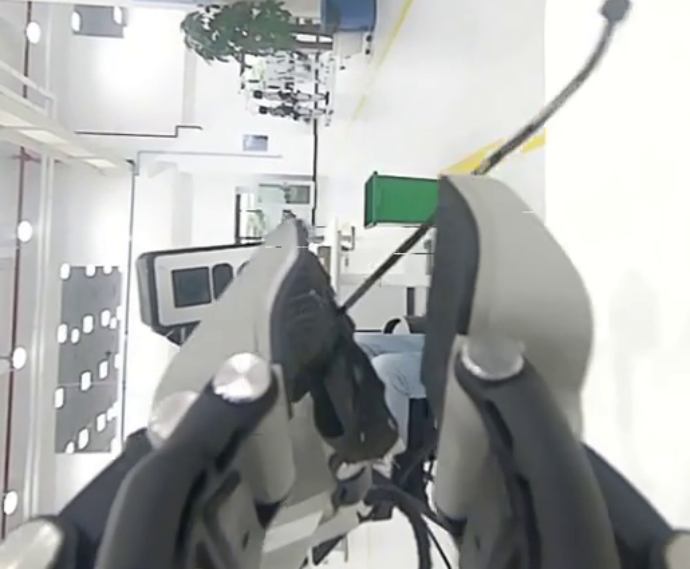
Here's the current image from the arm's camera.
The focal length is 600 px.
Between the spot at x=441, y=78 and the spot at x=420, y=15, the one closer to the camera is the spot at x=441, y=78.
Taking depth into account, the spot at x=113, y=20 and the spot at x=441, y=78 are 4.88 m apart.
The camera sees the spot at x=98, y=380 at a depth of 7.14 m.
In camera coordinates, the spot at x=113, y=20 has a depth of 6.41 m.
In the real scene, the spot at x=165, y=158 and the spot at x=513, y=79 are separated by 5.38 m, point to point.
